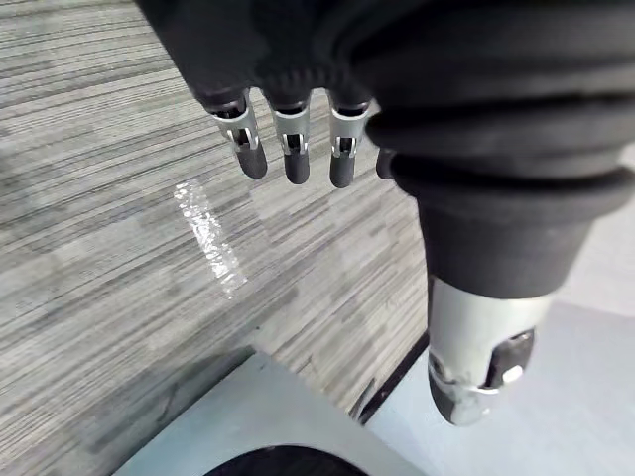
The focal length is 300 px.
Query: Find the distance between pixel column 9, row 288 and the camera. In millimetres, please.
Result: 424 mm
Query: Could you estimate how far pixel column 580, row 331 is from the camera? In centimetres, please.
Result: 111.7 cm
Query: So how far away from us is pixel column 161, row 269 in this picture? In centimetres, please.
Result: 55.2 cm
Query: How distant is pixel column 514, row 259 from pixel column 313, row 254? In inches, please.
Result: 28.2 in
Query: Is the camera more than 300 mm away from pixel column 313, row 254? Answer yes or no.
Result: yes
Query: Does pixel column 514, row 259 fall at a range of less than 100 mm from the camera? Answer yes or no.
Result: yes
